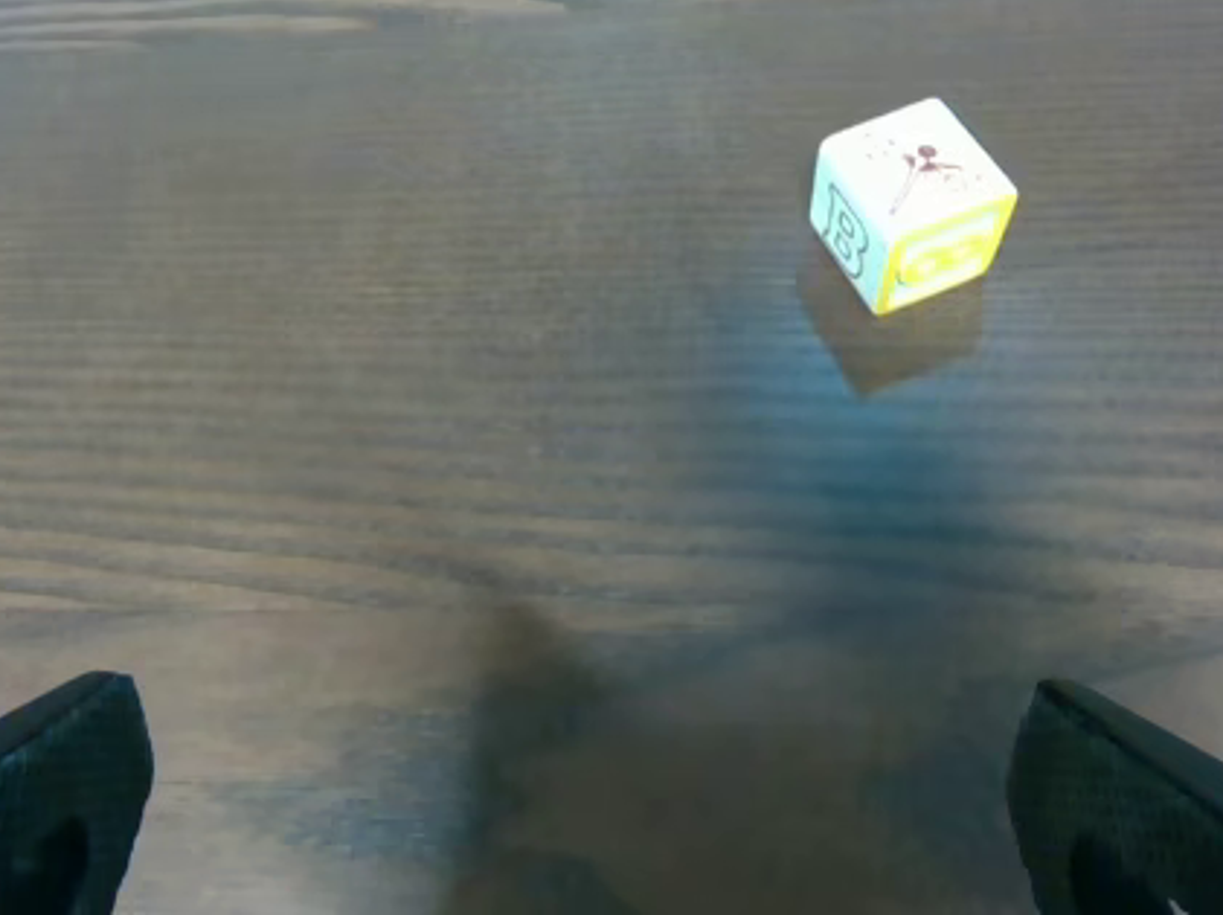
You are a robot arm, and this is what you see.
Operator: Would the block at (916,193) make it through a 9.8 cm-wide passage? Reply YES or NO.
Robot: YES.
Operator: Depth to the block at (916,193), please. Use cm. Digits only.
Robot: 19.5
